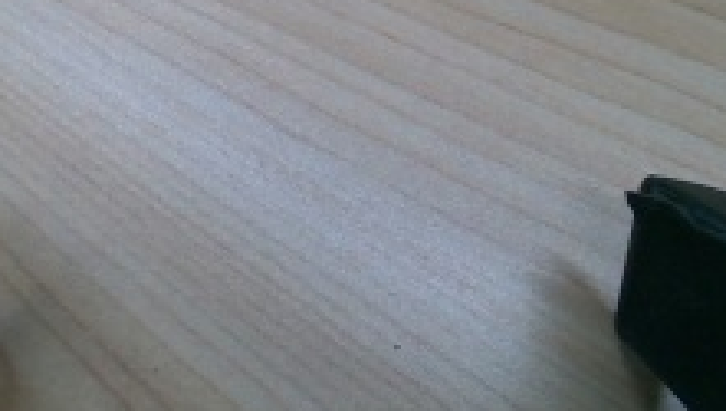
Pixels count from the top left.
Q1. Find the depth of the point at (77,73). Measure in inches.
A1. That's 4.3 inches.

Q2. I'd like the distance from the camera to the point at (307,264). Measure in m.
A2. It's roughly 0.103 meters from the lens.

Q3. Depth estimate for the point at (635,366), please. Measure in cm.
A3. Looks like 10.5 centimeters.

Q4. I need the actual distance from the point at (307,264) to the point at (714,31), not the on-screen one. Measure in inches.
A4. My estimate is 3.3 inches.

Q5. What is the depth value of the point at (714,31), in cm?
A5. About 13.2 centimeters.

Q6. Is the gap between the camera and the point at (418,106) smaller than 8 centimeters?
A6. no

